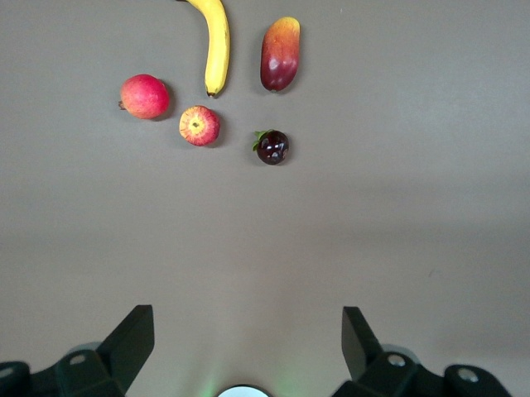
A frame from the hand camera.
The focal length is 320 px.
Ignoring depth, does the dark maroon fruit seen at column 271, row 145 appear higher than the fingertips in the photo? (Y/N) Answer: Y
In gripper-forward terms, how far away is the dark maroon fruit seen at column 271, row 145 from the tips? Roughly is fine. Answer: 41 centimeters
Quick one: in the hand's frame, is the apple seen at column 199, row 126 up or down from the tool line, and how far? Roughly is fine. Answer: 16 centimeters up
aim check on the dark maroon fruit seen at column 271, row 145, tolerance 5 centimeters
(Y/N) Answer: N
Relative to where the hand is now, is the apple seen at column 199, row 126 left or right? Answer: Left
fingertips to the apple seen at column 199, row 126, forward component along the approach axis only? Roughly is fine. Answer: 40 centimeters
